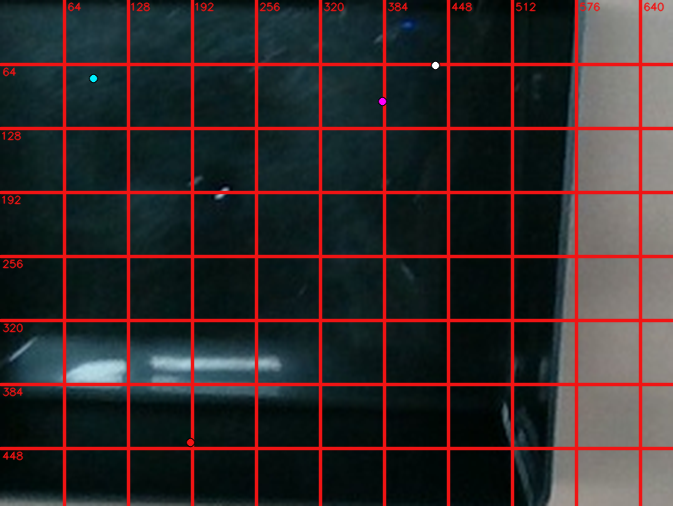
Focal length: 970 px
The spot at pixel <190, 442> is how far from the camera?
About 47.1 cm
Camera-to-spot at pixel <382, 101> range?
About 46.9 cm
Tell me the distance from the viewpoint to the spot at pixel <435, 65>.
About 46.2 cm
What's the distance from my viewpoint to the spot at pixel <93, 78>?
About 47.7 cm
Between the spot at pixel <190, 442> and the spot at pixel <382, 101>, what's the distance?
About 19.0 cm
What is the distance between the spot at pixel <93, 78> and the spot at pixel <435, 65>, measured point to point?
About 16.6 cm
